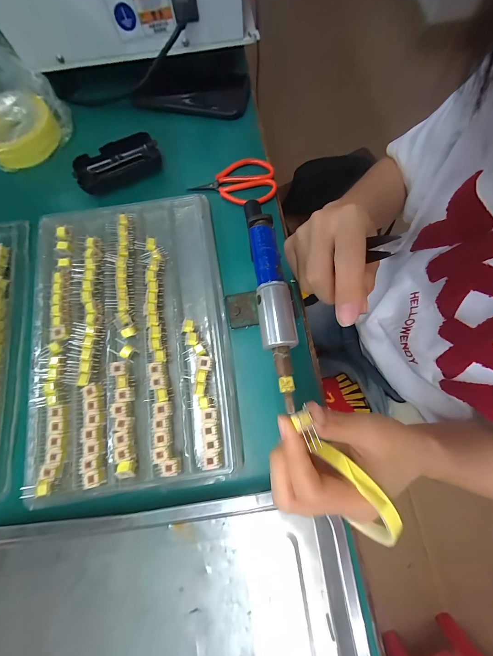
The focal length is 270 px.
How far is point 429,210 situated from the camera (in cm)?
31.0

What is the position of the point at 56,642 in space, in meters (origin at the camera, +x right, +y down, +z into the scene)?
(-0.171, 0.284, 0.242)

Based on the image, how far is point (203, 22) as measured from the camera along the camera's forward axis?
0.36 m

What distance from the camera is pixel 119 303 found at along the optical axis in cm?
29.7

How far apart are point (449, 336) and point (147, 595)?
1.294 feet

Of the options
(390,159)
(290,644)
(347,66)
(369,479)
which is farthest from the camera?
(347,66)

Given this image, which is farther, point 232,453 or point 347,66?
point 347,66

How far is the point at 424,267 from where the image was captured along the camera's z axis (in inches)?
12.75

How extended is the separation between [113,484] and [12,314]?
233 millimetres

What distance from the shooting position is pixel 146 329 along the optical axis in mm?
293

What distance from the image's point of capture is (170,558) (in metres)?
0.25

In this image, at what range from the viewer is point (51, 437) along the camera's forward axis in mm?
262

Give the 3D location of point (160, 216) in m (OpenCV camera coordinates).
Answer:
(-0.108, -0.141, 0.339)

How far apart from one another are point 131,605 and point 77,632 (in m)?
0.05

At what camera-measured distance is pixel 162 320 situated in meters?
0.29

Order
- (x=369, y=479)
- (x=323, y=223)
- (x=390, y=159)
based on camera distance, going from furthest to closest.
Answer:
1. (x=390, y=159)
2. (x=323, y=223)
3. (x=369, y=479)

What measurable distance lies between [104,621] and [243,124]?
61.5 cm

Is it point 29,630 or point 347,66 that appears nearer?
point 29,630

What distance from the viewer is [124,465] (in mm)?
255

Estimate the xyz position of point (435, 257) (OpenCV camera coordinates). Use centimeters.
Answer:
(21.7, -8.1, 30.5)

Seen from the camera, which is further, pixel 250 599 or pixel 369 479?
pixel 250 599

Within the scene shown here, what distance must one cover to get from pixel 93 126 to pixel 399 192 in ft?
1.44

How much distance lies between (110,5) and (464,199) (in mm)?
471
